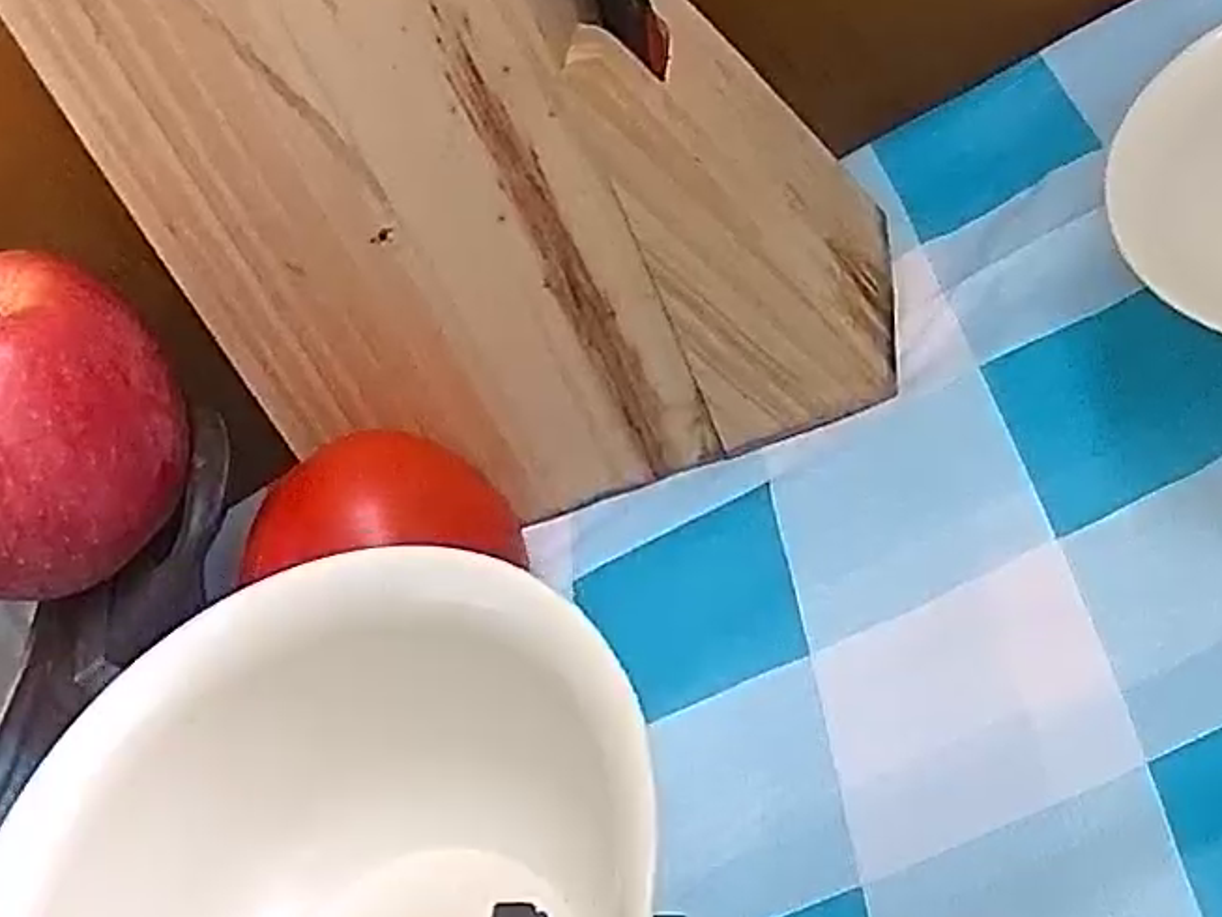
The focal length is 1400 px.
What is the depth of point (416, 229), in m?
0.304
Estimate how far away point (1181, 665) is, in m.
0.236
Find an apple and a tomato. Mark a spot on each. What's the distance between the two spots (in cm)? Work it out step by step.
Apple: pixel (17, 423), depth ≈ 28.8 cm
Tomato: pixel (362, 491), depth ≈ 32.4 cm
Offset across the image ≈ 7.4 cm
Depth offset = 32.4 - 28.8 = 3.6 cm
Total distance = √(offset across the image² + depth offset²) = √(7.4² + 3.6²) = 8.2 cm
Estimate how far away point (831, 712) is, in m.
0.279
